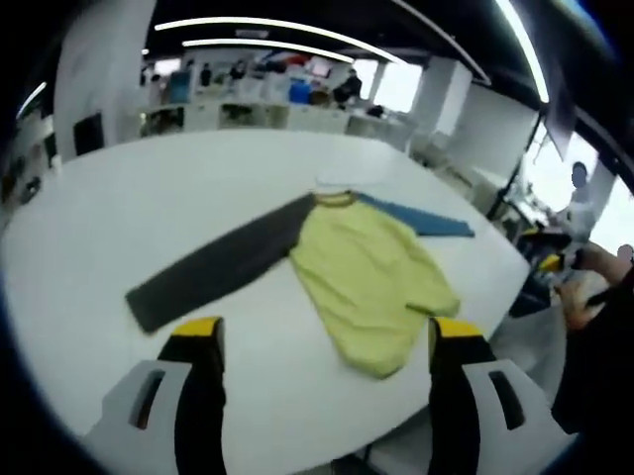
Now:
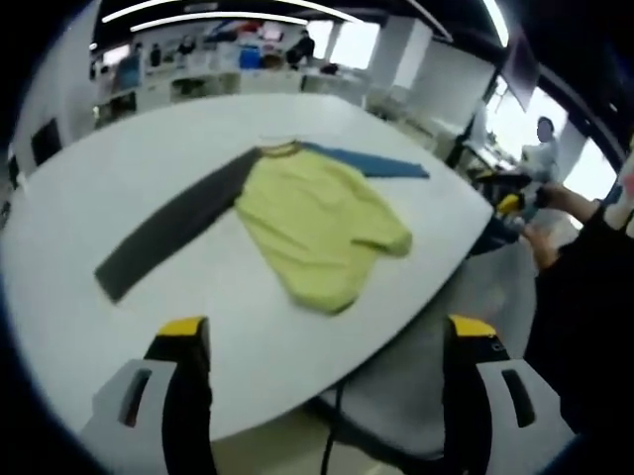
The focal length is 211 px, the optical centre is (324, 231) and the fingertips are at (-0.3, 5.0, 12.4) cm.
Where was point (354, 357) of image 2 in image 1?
[392, 420]
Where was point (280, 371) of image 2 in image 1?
[321, 428]
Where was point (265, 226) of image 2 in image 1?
[320, 281]
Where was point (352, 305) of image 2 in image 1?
[398, 371]
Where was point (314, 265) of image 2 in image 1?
[366, 328]
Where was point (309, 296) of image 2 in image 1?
[358, 359]
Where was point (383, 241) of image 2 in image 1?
[433, 308]
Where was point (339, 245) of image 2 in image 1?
[391, 309]
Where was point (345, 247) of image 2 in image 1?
[396, 311]
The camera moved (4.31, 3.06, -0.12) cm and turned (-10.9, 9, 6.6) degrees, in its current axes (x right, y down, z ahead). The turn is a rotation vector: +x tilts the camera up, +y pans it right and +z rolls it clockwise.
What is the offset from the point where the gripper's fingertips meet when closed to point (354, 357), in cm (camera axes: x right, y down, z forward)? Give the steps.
In image 1: (392, 420)
Lens distortion: too large to triangulate
Depth ~ 23.6 cm
Right of the camera ~ 3.8 cm
Down from the camera ~ 16.3 cm
Offset = (right, down, depth) - fingertips = (3.8, 16.3, 23.6) - (-0.3, 5.0, 12.4) = (4.1, 11.3, 11.2) cm
Would closing now pinch that exact spot? no
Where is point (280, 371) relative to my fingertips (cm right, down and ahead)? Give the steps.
In image 1: (321, 428)
Lens distortion: too large to triangulate
Depth ~ 20.4 cm
Right of the camera ~ -5.1 cm
Down from the camera ~ 16.4 cm
Offset = (right, down, depth) - fingertips = (-5.1, 16.4, 20.4) - (-0.3, 5.0, 12.4) = (-4.8, 11.4, 8.0) cm
Would closing now pinch that exact spot? no
